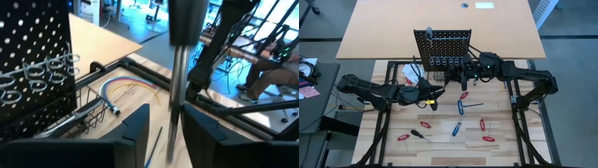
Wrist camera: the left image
Operator: Which one is closer to the fingertips here, the silver shaft at (176, 93) or the handle at (187, 19)?
(A) the silver shaft
(B) the handle
Robot: (A)
